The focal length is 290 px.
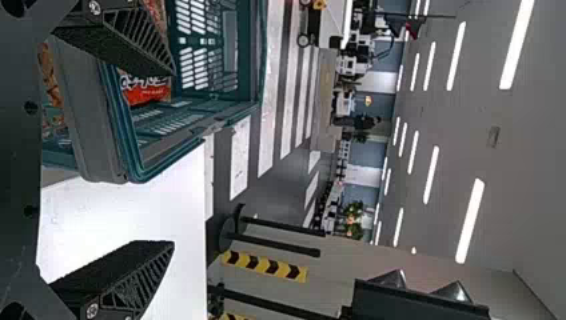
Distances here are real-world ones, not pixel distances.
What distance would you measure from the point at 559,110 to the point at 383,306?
2353 mm

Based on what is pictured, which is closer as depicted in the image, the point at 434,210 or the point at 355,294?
the point at 355,294

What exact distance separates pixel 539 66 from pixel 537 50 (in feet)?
0.672

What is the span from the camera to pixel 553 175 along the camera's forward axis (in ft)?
7.937

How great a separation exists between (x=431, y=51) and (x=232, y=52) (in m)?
8.764

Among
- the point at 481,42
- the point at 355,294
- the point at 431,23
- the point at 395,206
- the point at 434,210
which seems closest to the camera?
the point at 355,294

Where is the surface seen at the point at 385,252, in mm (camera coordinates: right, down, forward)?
(1037, 959, 2935)

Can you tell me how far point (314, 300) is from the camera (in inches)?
98.63

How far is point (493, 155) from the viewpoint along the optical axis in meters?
3.493

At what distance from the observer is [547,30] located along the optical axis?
2804 mm

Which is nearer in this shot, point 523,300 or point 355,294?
point 355,294

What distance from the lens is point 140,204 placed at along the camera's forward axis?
464 mm

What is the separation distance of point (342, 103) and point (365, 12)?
256.0cm

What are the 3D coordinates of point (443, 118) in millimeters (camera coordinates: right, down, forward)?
(3254, -826, 5830)

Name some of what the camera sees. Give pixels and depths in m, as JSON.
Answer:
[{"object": "basket", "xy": [134, 156], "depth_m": 0.213}]

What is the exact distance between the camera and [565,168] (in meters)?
2.310

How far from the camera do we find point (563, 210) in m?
2.250

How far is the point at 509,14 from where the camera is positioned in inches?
144.48
